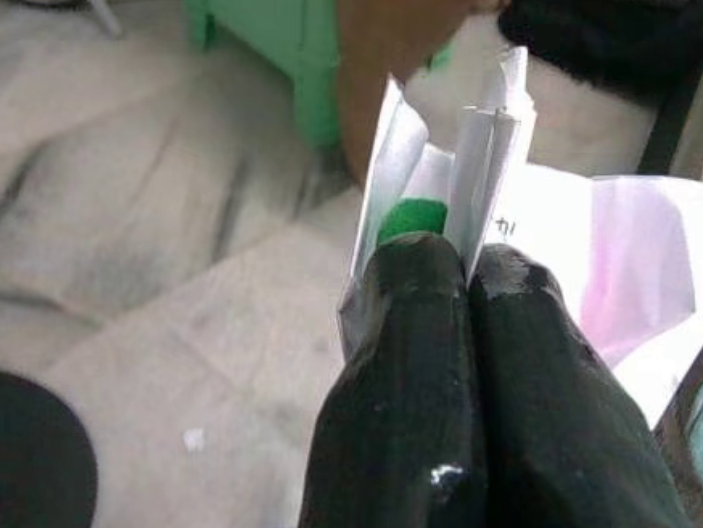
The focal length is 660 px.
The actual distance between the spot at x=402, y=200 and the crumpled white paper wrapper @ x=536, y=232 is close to 2.7 cm.
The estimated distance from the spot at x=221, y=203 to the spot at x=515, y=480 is 87.9 cm.
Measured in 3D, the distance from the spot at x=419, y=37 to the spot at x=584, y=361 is 57.8 cm.
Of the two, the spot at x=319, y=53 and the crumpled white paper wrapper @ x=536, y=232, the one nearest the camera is the crumpled white paper wrapper @ x=536, y=232.
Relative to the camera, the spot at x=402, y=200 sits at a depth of 12.8 cm.
